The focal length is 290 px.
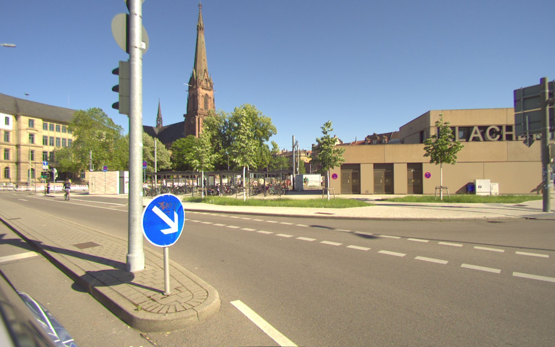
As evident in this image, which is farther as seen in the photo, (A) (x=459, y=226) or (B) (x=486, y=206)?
(B) (x=486, y=206)

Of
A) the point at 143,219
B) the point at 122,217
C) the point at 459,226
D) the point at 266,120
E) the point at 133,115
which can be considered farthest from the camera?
the point at 266,120

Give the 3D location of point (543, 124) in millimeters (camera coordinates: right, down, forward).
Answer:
(12696, -2193, 13550)

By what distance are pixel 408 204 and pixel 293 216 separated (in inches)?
384

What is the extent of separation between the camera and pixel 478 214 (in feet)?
38.4

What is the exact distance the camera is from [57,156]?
72.3 meters

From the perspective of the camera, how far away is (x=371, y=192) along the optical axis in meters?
26.8

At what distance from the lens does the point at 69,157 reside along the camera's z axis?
73.4 metres

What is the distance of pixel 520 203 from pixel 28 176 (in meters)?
101

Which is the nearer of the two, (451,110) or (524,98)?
(524,98)

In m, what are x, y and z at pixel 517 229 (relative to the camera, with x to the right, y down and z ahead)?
(7.37, 1.66, 8.69)

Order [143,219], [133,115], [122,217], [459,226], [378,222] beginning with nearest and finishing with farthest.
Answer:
[133,115] → [459,226] → [378,222] → [143,219] → [122,217]

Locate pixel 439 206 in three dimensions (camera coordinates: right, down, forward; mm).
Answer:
(8940, 1805, 15538)

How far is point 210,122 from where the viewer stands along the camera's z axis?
2947 inches

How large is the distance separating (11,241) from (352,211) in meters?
12.4

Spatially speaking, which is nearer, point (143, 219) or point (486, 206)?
point (143, 219)

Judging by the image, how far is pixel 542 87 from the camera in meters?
13.6

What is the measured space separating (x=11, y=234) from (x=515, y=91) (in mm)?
21959

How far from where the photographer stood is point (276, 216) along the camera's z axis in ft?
39.7

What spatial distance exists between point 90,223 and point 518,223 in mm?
14912

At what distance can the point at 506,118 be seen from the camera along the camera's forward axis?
2560cm

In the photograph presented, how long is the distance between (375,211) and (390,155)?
14.6m

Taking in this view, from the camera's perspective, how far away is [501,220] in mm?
10664
